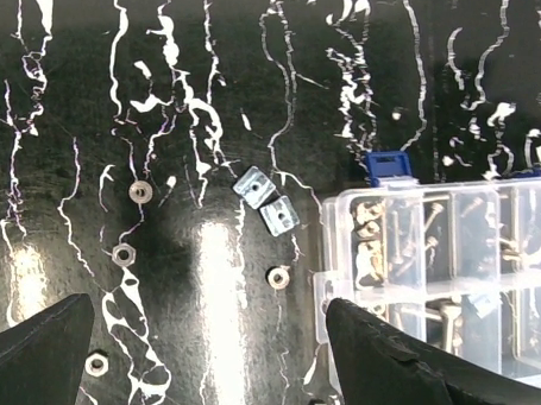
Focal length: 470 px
Q: If the goal is clearance from the round nut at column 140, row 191, is the correct sideways move for the gripper right or left?
A: Right.
Q: With the wrist camera held in place, toward which side should the blue latch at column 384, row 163 be moved to centre it horizontally in the image?
A: Left.
